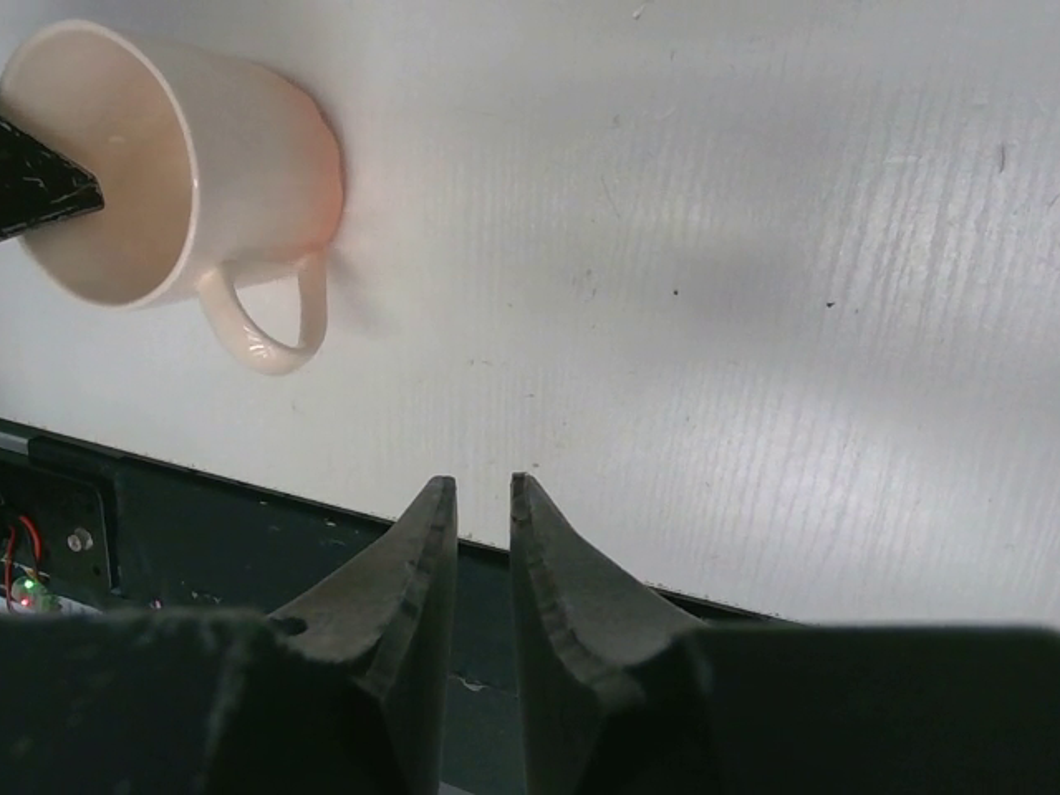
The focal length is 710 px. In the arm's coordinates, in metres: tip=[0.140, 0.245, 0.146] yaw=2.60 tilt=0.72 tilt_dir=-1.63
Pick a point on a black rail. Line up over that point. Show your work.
Black rail: pixel (201, 514)
Where the gripper would land: (610, 361)
Error right in the picture ≈ -0.211 m
Error up in the picture ≈ -0.097 m
Picture right, in the arm's axes = (cos(yaw), sin(yaw)) = (cos(2.60), sin(2.60)) = (-0.857, 0.516)
Picture up, in the arm's axes = (-sin(yaw), cos(yaw)) = (-0.516, -0.857)
Move = error right * picture right + error up * picture up = -0.211 * (-0.857, 0.516) + (-0.097) * (-0.516, -0.857) = (0.231, -0.026) m
Target = tip + move = (0.140, 0.245) + (0.231, -0.026) = (0.371, 0.219) m
Length of the move = sqrt(0.231^2 + (-0.026)^2) = 0.232 m
Lined up to begin with (within 0.02 m)? 0.232 >= 0.02, so no
